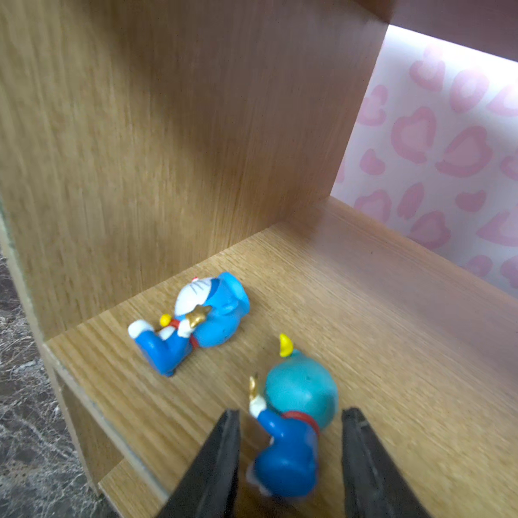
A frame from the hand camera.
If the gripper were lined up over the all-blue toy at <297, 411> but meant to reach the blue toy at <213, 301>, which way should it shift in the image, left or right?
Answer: left
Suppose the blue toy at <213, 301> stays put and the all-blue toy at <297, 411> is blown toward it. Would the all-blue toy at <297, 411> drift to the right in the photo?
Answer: no
